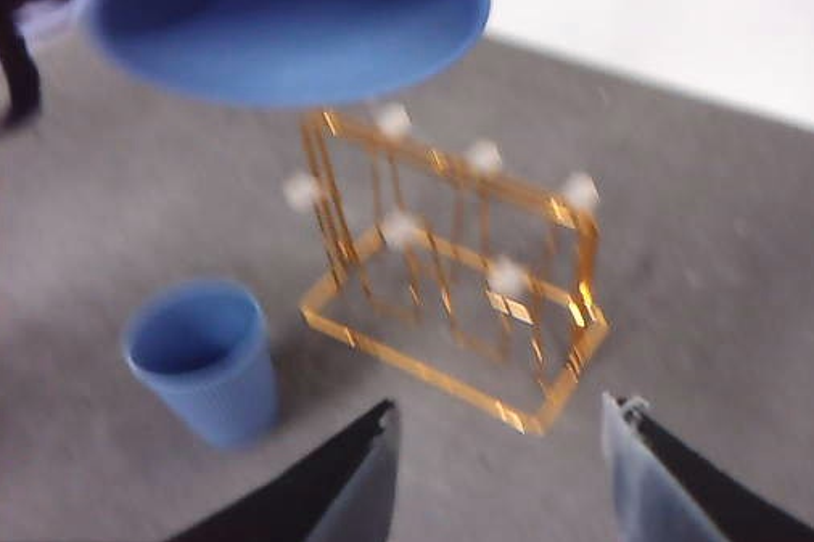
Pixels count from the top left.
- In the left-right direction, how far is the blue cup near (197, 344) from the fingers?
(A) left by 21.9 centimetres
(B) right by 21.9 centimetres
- A
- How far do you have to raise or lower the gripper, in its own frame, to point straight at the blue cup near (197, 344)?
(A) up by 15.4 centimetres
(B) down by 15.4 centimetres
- B
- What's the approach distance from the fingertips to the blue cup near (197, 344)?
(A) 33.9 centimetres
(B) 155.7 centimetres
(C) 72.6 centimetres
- A
